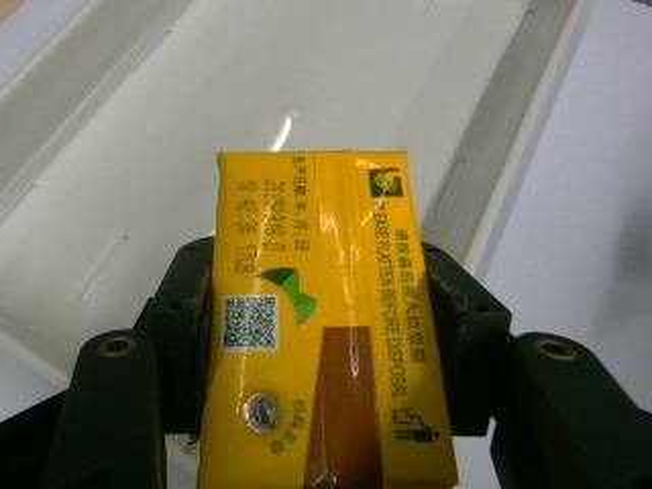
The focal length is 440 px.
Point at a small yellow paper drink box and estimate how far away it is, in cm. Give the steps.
Pixel: (327, 327)
Edge pixels: (212, 319), (430, 319)
Span in pixels = 430 - 212 = 218 px
Physical span ≈ 4.1 cm
Distance = focal length * physical span / span in pixels = 440 * 4.1 / 218 = 8.3 cm
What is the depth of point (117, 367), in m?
0.066
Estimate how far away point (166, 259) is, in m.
0.200
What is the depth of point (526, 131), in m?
0.178
